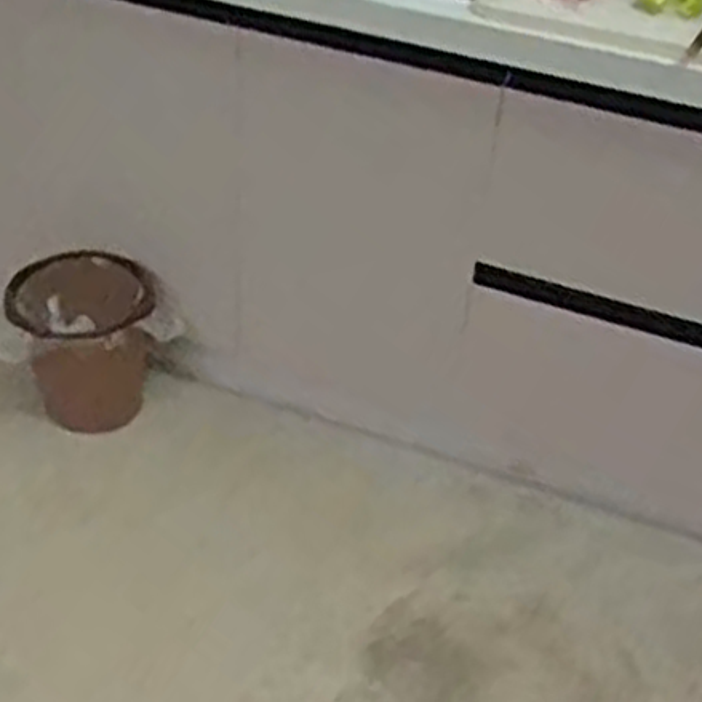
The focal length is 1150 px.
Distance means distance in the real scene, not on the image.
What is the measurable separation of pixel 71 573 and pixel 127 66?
29.24 inches

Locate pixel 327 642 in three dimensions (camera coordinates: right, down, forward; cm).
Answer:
(-3.5, 42.3, 164.6)

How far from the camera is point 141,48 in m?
1.667

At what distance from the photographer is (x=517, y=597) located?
1.721 m

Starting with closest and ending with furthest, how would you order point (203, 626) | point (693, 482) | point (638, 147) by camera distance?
point (638, 147) → point (203, 626) → point (693, 482)

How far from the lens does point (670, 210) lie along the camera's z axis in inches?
58.99

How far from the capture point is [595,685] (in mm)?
1604

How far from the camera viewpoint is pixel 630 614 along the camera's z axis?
1.737 meters

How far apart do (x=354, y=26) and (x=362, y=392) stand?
0.628 m

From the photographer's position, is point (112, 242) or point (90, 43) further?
point (112, 242)

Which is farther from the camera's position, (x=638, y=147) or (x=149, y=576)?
(x=149, y=576)

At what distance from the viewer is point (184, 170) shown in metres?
1.775

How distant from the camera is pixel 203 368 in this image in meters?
1.966

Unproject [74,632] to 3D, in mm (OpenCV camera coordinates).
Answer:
(-383, 390, 1563)

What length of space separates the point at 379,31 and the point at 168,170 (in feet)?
1.432

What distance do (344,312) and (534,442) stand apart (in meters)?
0.371

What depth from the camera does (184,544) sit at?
171.9 cm

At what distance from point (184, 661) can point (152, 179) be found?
2.422 ft

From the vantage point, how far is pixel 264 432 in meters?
1.930

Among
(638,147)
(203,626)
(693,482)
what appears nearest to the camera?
(638,147)

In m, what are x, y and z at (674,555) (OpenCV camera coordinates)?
(0.498, 0.316, 1.764)

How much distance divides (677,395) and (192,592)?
0.776 meters
